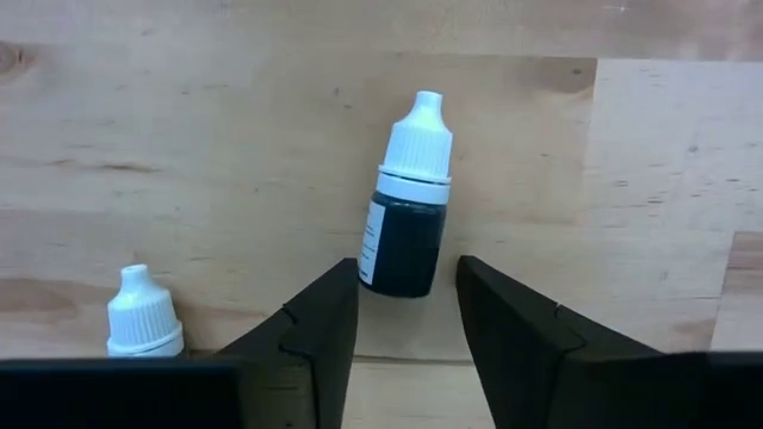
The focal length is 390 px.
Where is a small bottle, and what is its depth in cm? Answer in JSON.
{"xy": [409, 200], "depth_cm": 8.5}
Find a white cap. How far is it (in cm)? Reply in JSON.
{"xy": [147, 328], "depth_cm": 9.4}
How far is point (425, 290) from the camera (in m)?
0.092
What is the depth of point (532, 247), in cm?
10.2
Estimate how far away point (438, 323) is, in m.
0.107
